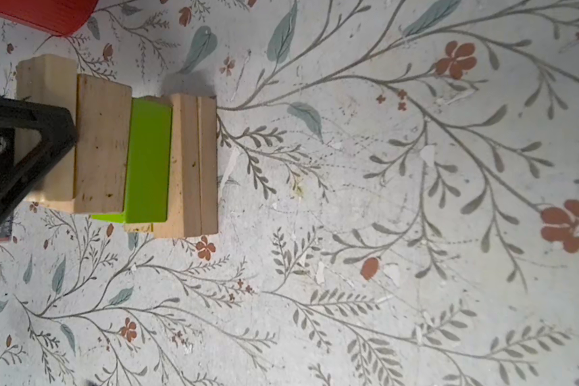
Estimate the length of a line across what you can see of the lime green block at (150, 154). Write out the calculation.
Real size ≈ 6.4 cm
Edge pixels: (127, 223), (168, 105)
Size in pixels = √((168 - 127)² + (223 - 105)²) = 125 px
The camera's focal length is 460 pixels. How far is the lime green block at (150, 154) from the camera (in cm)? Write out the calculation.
Distance from the camera = focal length · real size / size in pixels = 460 · 6.4 / 125 = 23.6 cm
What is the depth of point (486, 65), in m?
0.189
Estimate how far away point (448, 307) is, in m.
0.195
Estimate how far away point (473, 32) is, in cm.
19.1
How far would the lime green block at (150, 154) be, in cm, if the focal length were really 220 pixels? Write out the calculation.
Distance from the camera = focal length · real size / size in pixels = 220 · 6.4 / 125 = 11.3 cm
